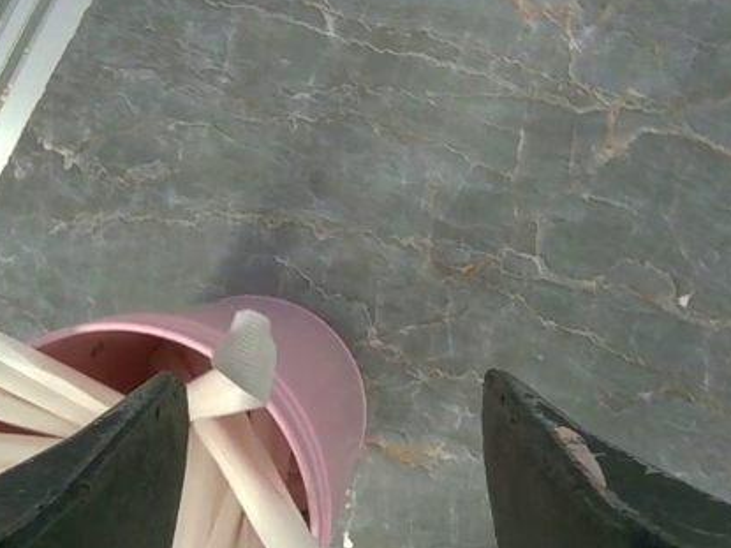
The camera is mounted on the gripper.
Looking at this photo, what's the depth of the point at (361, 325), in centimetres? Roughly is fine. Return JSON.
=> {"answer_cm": 35}
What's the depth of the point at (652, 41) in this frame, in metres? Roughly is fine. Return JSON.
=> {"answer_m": 0.34}
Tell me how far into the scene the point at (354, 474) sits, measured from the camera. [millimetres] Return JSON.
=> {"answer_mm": 350}
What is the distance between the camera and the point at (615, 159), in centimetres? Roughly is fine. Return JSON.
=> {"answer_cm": 34}
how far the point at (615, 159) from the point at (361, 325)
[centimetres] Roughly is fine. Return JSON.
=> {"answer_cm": 13}
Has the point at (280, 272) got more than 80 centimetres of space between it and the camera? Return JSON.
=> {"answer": false}
